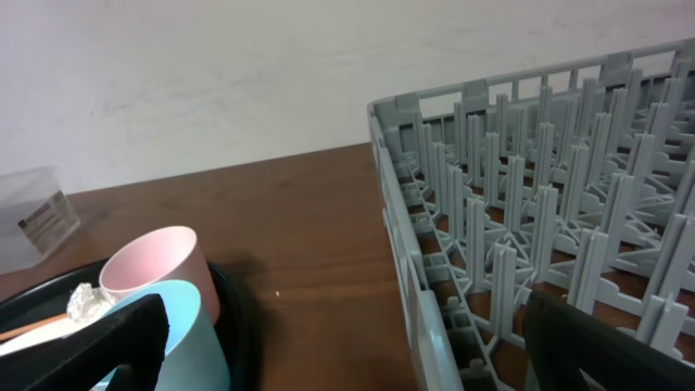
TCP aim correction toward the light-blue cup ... left 91 mm, down 112 mm
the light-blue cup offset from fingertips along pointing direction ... 75 mm
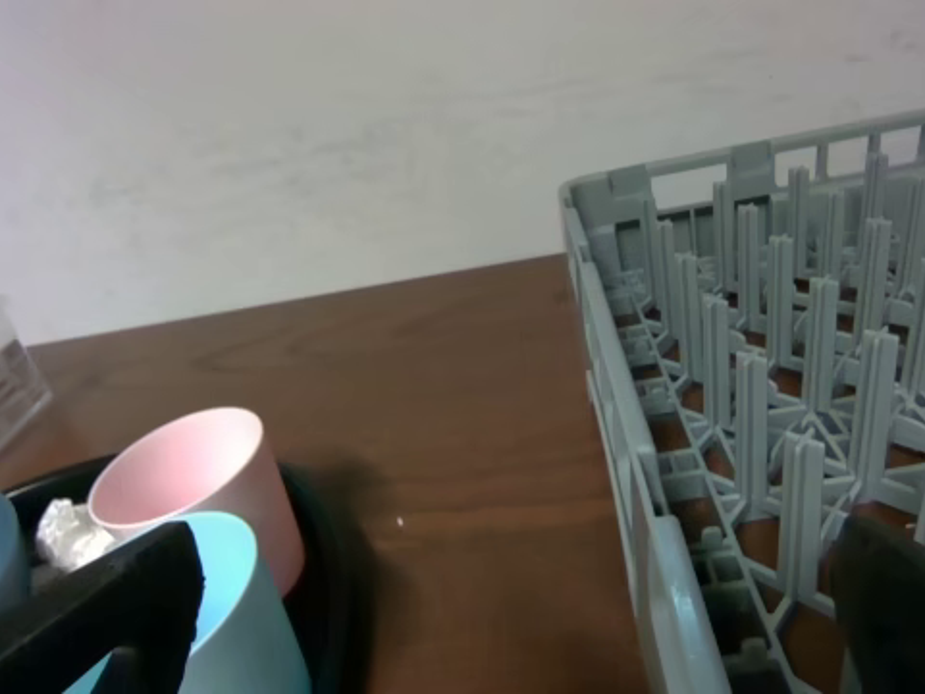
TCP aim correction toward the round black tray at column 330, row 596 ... left 83 mm, down 147 mm
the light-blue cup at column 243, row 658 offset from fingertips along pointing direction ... 73 mm
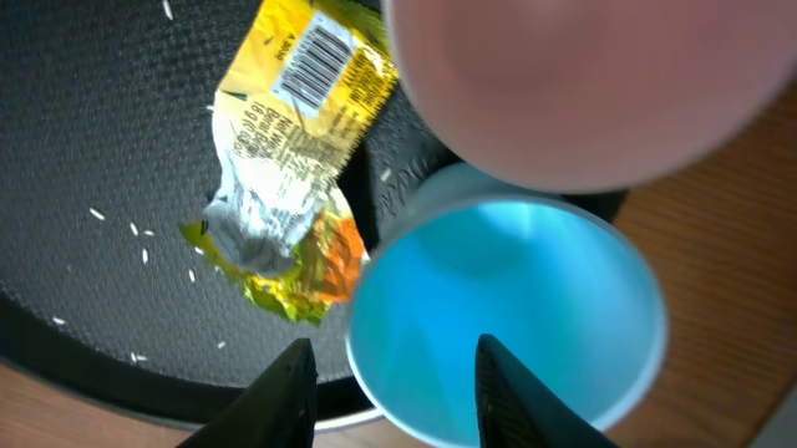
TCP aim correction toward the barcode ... left 26 mm, up 64 mm
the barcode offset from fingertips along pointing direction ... 78 mm
